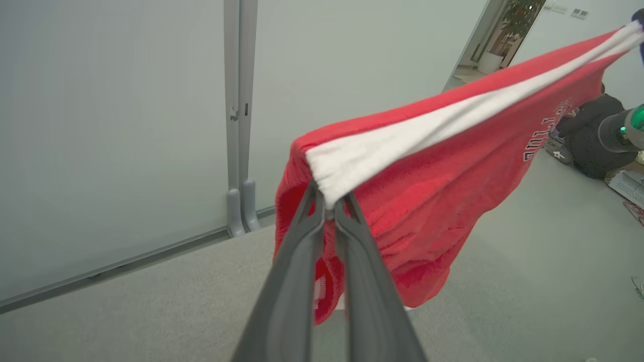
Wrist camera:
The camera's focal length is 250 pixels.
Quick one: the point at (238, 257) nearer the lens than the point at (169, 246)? yes
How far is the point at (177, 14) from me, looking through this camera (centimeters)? About 40.8 cm from the camera.
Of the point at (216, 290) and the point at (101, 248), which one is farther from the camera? the point at (101, 248)
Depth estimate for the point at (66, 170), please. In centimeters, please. The camera is 43.8 cm from the point at (66, 170).
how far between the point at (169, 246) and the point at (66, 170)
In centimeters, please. Somewhere around 34.4 cm.
